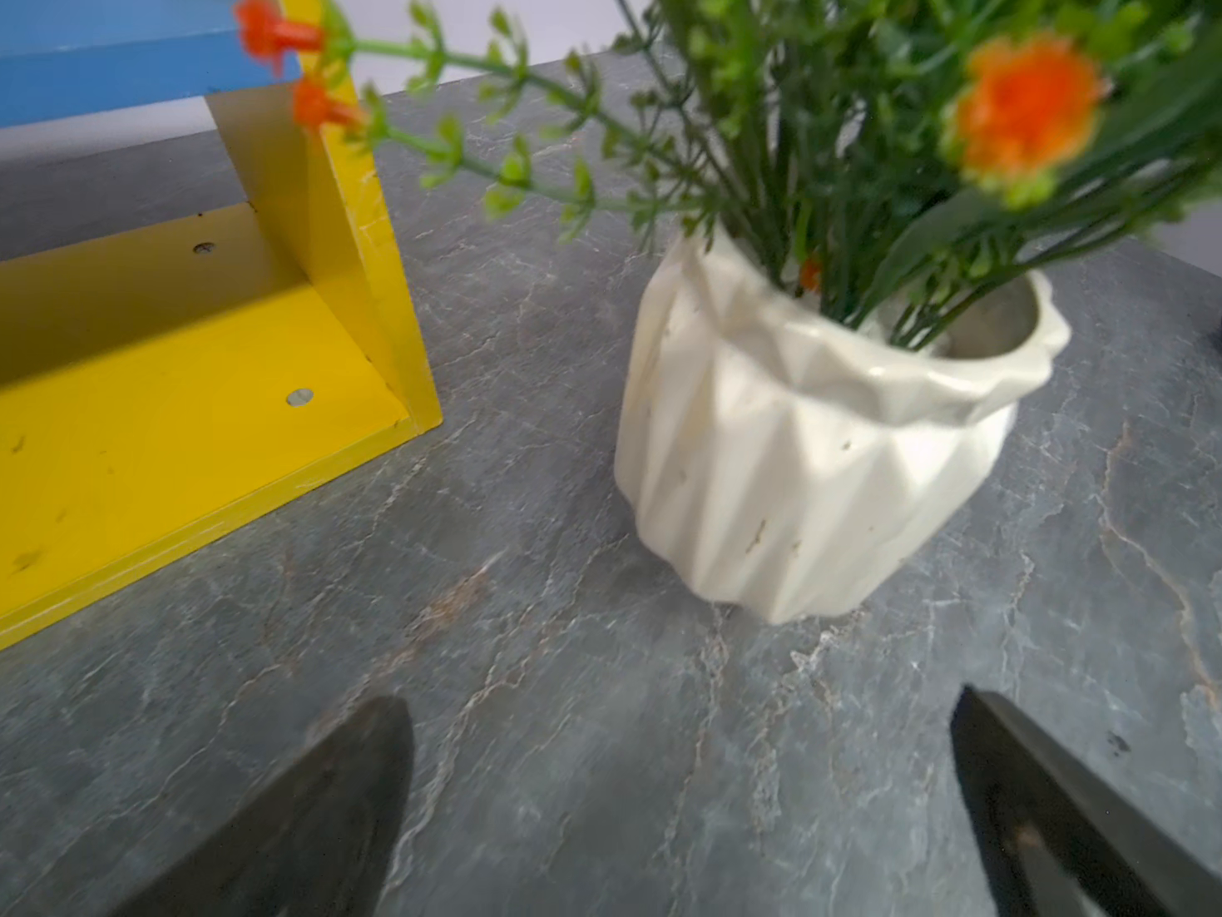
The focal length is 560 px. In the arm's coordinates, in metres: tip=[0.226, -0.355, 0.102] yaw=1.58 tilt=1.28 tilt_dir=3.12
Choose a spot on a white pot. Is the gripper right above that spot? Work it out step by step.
White pot: pixel (807, 443)
Where the gripper would land: (639, 850)
Offset right in the picture ≈ 0.025 m
Offset up in the picture ≈ 0.043 m
Picture right, in the arm's axes = (cos(yaw), sin(yaw)) = (cos(1.58), sin(1.58)) = (-0.009, 1.000)
Picture up, in the arm's axes = (-sin(yaw), cos(yaw)) = (-1.000, -0.009)
Move = offset right × picture right + offset up × picture up = 0.025 × (-0.009, 1.000) + 0.043 × (-1.000, -0.009) = (-0.043, 0.025) m
New position = tip + move = (0.226, -0.355) + (-0.043, 0.025) = (0.183, -0.330) m
Distance to move = √((-0.043)² + 0.025²) = 0.050 m
Lined up (within 0.02 m)? 0.050 ≥ 0.02, so no
